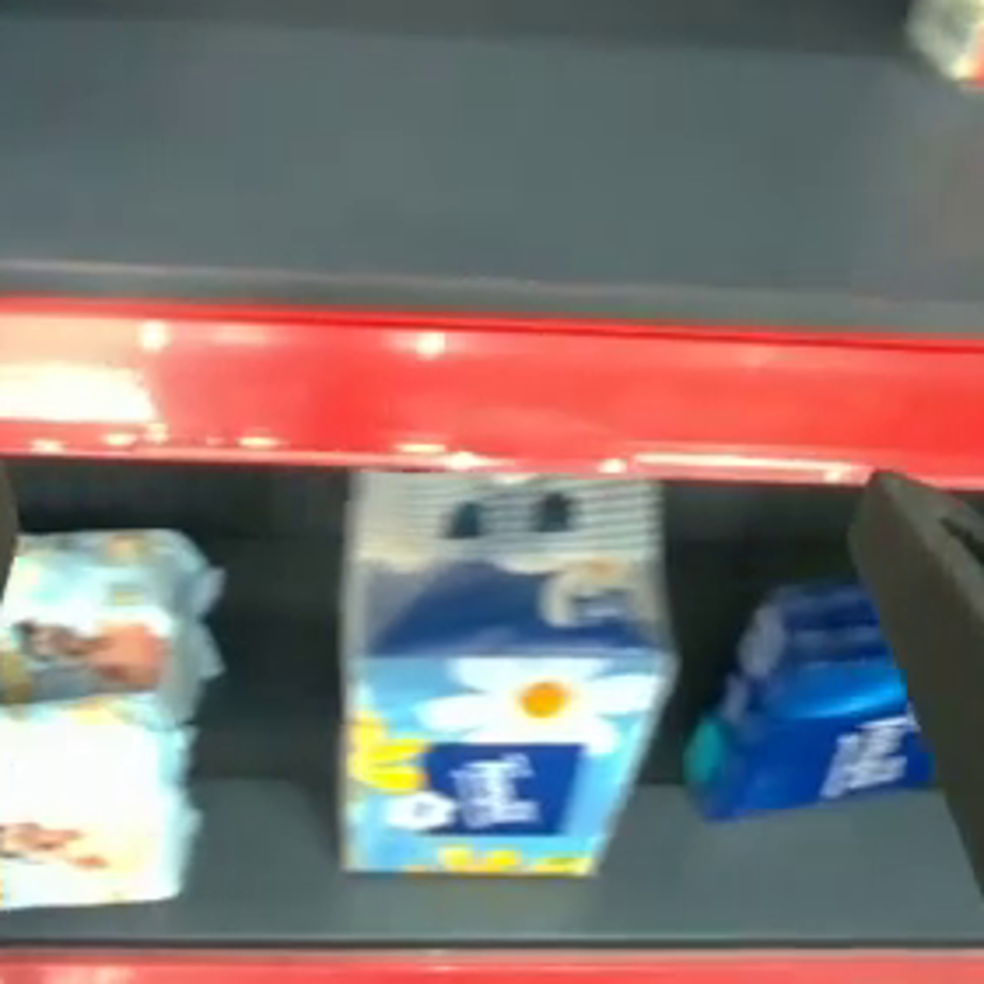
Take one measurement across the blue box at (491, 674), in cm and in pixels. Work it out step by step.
Physical size ≈ 14.2 cm
Edges: (348, 674), (670, 674)
Apparent size = 670 - 348 = 322 px
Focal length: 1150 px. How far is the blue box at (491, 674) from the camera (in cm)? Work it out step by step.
Depth = focal length · physical size / apparent size = 1150 · 14.2 / 322 = 50.7 cm
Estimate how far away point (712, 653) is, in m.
0.727
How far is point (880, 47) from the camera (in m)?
0.396
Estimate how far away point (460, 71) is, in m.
0.371
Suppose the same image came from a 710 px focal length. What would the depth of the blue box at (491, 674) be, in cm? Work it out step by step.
Depth = focal length · physical size / apparent size = 710 · 14.2 / 322 = 31.3 cm
